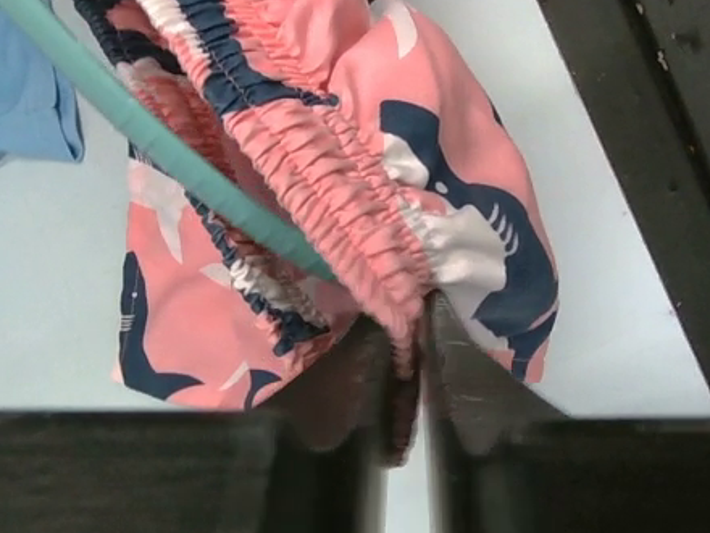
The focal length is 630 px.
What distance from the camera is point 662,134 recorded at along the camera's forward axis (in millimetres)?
300

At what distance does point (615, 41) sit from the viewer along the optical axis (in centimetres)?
29.8

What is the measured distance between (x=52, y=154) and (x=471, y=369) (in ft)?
1.371

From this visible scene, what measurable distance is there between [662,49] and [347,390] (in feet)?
0.889

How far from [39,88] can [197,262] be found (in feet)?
0.531

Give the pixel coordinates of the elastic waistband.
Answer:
[378,218]

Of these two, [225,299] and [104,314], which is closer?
[225,299]

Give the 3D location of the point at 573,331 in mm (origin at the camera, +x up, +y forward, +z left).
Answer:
(-36, 335, -119)

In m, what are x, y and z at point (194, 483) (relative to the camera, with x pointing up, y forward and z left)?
(-0.012, 0.035, 0.009)

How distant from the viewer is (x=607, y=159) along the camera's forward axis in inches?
12.31

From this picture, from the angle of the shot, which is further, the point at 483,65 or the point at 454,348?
the point at 483,65

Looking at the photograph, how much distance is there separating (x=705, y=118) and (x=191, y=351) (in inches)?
12.76

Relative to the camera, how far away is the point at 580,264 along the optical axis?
32.5cm

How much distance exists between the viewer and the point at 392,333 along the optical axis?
12.4 centimetres

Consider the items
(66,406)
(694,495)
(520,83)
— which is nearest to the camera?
(694,495)

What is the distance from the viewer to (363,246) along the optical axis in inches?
4.98

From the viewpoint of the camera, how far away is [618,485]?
3.2cm

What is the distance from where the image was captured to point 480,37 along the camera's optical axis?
1.046 feet
